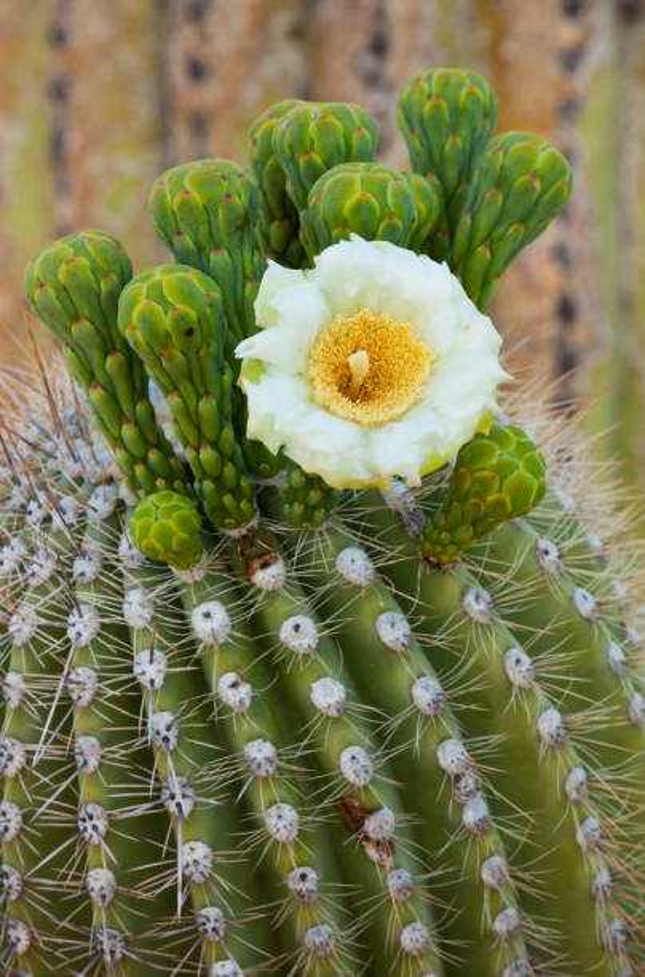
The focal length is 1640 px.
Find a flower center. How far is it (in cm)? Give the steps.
Position in the image: (368, 367)
Opposite edges: (308, 371), (431, 364)
Size in the image = √((431 − 308)² + (371 − 364)²) = 123 px
Real size ≈ 3.8 cm
Distance from the camera = focal length × real size / size in the image = 1640 × 3.8 / 123 = 50.7 cm
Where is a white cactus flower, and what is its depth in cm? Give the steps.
Position in the image: (368, 366)
Opposite edges: (237, 353), (505, 375)
Size in the image = √((505 − 237)² + (375 − 353)²) = 269 px
Real size ≈ 8.2 cm
Distance from the camera = focal length × real size / size in the image = 1640 × 8.2 / 269 = 50.0 cm
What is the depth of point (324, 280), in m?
0.503
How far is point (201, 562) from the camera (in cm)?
55.7
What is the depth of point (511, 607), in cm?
58.8
